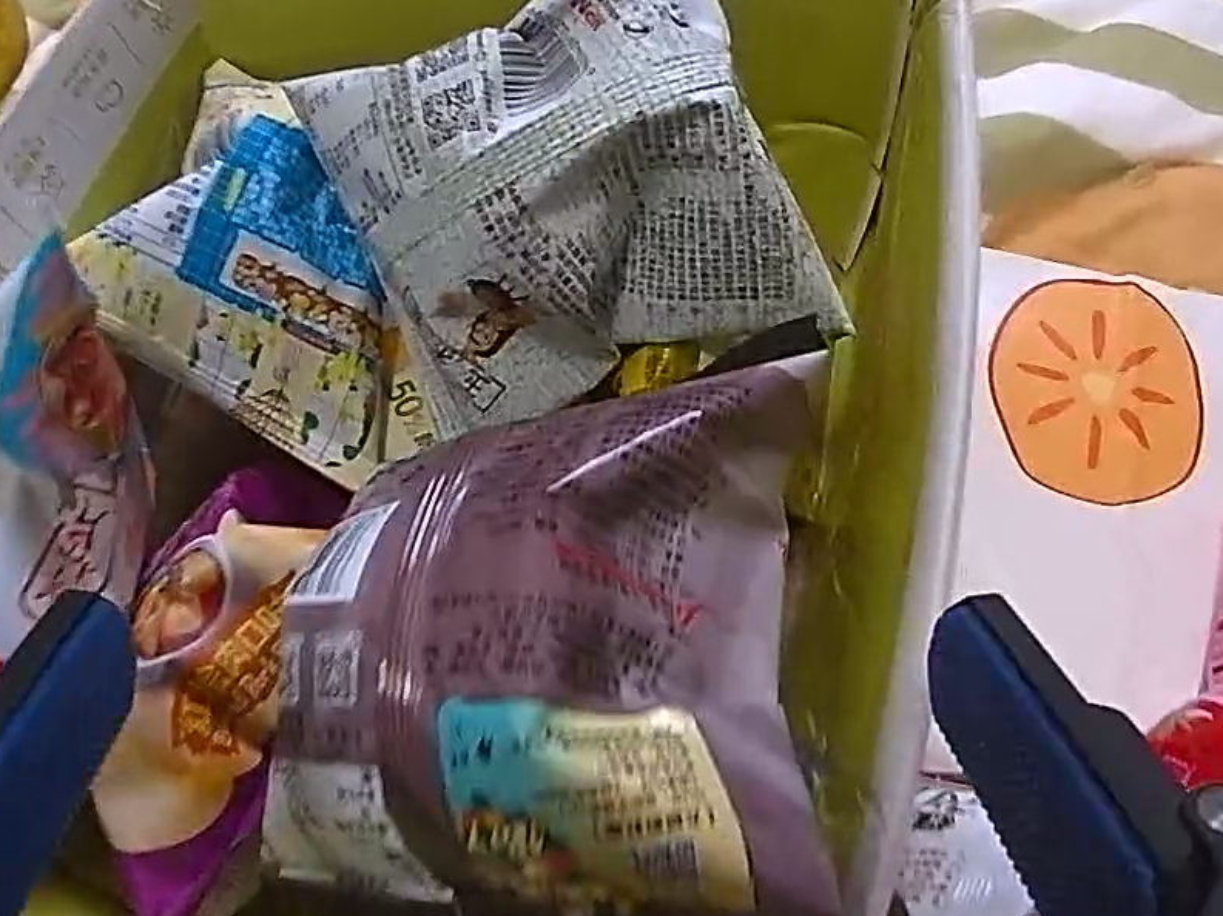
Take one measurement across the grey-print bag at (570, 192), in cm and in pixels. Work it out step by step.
Actual size ≈ 9.3 cm
Edges: (380, 272), (751, 116)
Apparent size = √((751 - 380)² + (272 - 116)²) = 402 px
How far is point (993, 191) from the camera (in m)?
0.518
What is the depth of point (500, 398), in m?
0.225
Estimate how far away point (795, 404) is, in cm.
17.9
